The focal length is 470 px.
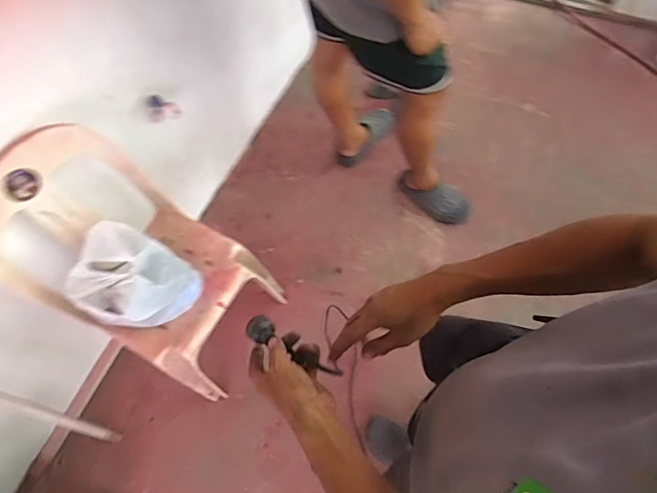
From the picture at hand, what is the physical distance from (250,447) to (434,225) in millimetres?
965

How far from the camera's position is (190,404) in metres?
1.466

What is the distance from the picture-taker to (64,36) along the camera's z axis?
1.081 meters

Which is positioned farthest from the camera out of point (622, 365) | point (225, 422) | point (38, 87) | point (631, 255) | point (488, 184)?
point (488, 184)

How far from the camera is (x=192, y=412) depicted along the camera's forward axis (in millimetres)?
1456

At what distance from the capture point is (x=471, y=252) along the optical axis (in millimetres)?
1666

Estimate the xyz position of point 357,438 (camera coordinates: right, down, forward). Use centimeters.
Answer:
(8.6, 57.2, 139.0)

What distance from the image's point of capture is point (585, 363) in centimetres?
31.3

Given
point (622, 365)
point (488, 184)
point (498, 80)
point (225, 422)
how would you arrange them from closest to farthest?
1. point (622, 365)
2. point (225, 422)
3. point (488, 184)
4. point (498, 80)

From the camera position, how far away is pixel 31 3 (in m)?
0.992

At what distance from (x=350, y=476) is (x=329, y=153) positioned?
4.738 ft

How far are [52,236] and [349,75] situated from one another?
100.8cm

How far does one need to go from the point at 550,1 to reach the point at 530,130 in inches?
32.04

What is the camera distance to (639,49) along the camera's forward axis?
2.092m

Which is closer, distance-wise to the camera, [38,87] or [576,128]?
[38,87]

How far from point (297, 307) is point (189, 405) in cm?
45.5

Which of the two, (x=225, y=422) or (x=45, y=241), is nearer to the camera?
(x=45, y=241)

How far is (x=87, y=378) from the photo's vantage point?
1.428 m

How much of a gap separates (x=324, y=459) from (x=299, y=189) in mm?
1359

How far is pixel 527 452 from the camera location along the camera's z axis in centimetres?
30.5

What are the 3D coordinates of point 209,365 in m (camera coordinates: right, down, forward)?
(-0.370, 0.370, 1.448)

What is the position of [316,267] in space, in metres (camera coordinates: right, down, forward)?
(-0.043, 0.076, 1.662)

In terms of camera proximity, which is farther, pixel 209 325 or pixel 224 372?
pixel 224 372
